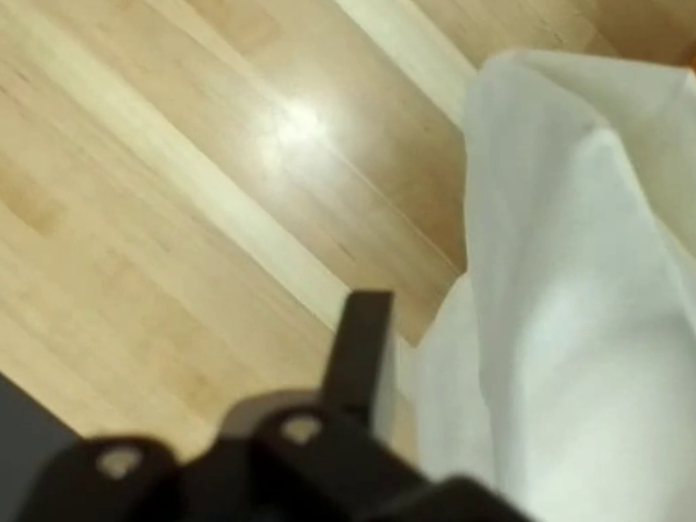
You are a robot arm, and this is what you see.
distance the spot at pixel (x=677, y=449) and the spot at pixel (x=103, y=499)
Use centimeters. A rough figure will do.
Around 13 centimetres, point to point.
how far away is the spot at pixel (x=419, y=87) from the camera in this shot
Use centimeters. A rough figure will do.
Somewhere near 45 centimetres.
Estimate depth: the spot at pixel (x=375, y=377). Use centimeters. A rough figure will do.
13 centimetres from the camera.
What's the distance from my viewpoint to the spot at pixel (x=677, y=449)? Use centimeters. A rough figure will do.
About 20 centimetres.
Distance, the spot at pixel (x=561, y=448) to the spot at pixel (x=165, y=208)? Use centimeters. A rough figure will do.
Close to 34 centimetres.
